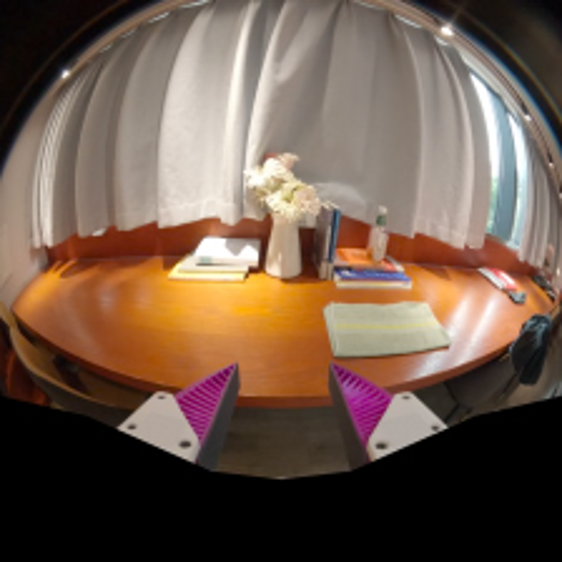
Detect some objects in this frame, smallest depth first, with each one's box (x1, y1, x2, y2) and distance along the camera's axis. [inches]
- folded green cloth: [324, 301, 452, 356], 20.2 in
- white flower bouquet: [243, 153, 321, 223], 22.6 in
- clear bottle: [366, 206, 389, 261], 27.7 in
- book: [168, 263, 246, 281], 27.8 in
- white vase: [266, 213, 301, 278], 27.8 in
- book: [314, 206, 336, 278], 27.9 in
- book: [334, 268, 411, 284], 28.1 in
- book: [178, 253, 248, 273], 29.4 in
- book: [193, 236, 261, 268], 29.8 in
- book: [334, 248, 404, 271], 30.6 in

